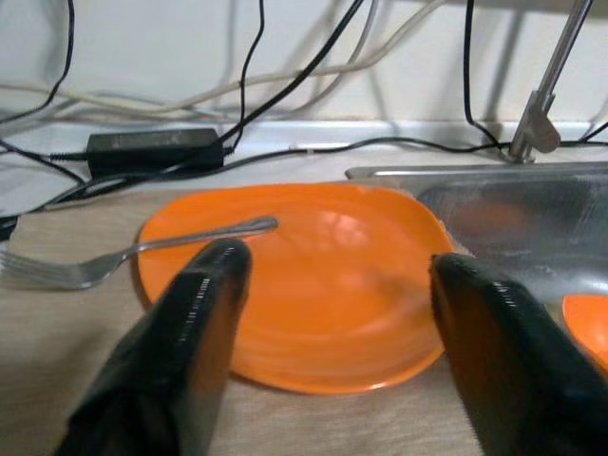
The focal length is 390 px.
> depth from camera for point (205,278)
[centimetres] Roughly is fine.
8 centimetres.
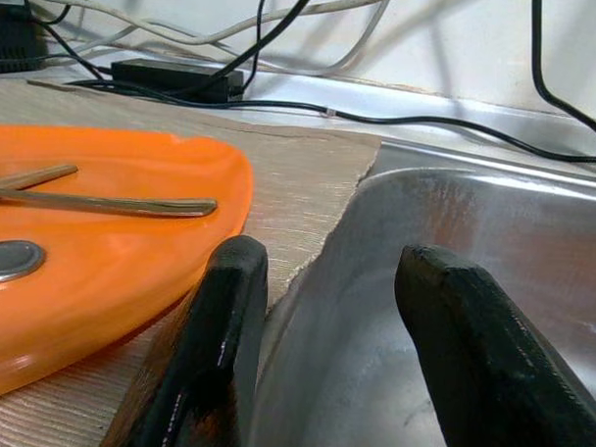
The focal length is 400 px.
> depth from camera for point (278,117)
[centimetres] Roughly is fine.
40 centimetres.
